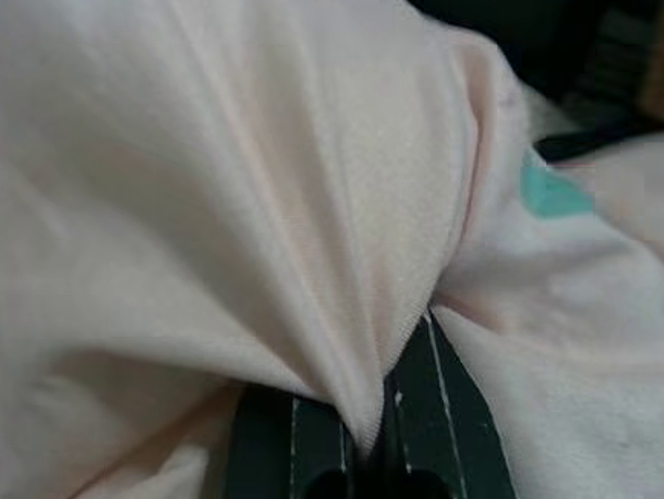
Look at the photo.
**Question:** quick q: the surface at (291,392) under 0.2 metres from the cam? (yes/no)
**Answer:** yes

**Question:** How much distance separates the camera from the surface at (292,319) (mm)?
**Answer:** 75 millimetres

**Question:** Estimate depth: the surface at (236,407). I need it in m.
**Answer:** 0.080 metres

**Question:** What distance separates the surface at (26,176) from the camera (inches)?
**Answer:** 3.5 inches

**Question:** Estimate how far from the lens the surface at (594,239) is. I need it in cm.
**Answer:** 10.3 centimetres

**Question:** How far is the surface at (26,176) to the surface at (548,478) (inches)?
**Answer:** 3.3 inches

